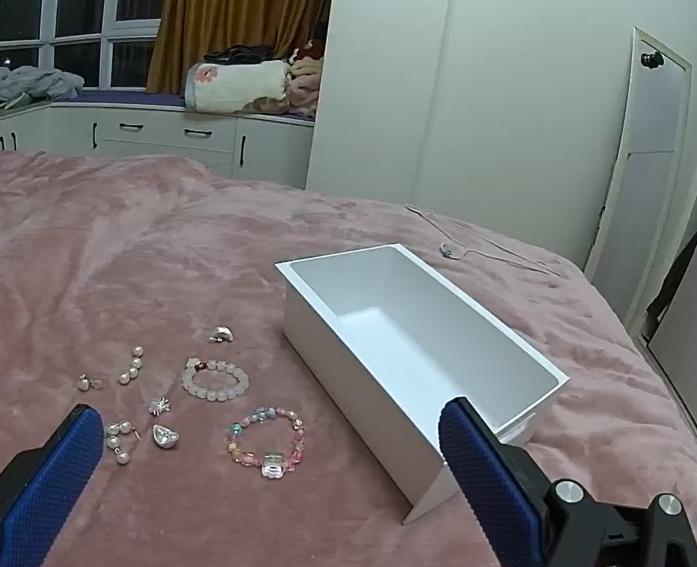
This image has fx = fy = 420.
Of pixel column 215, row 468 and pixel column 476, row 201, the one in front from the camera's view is pixel column 215, row 468.
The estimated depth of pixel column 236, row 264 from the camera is 23.7 inches.
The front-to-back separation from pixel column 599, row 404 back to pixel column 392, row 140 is 36.0 inches.
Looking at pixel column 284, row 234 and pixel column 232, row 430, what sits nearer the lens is pixel column 232, row 430.
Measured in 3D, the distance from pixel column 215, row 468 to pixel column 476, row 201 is 55.7 inches.
